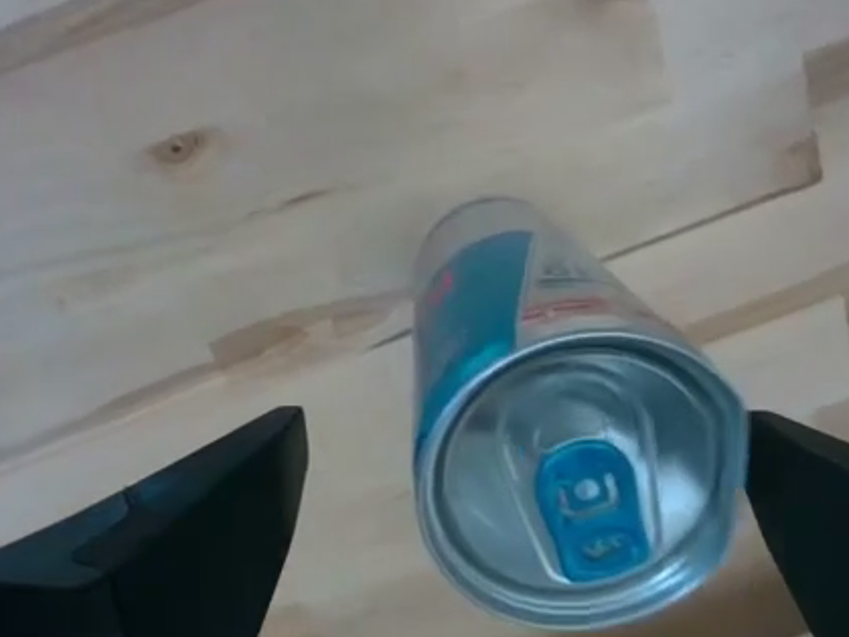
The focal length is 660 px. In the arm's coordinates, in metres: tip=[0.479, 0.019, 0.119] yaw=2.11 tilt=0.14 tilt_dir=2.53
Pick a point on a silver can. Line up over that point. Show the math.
Silver can: at (584, 418)
Spot straight below the gripper: (526, 436)
Error right in the picture: about 0.006 m
Error up in the picture: about 0.009 m
Picture right, in the arm's axes = (cos(yaw), sin(yaw)) = (cos(2.11), sin(2.11)) = (-0.513, 0.858)
Picture up, in the arm's axes = (-sin(yaw), cos(yaw)) = (-0.858, -0.513)
Move = error right * picture right + error up * picture up = 0.006 * (-0.513, 0.858) + 0.009 * (-0.858, -0.513) = (-0.011, 0.001) m
Goal = tip + move = (0.479, 0.019) + (-0.011, 0.001) = (0.468, 0.020) m
Length of the move = sqrt((-0.011)^2 + 0.001^2) = 0.011 m
Lined up before the move (within 0.02 m)? 0.011 < 0.02, so yes
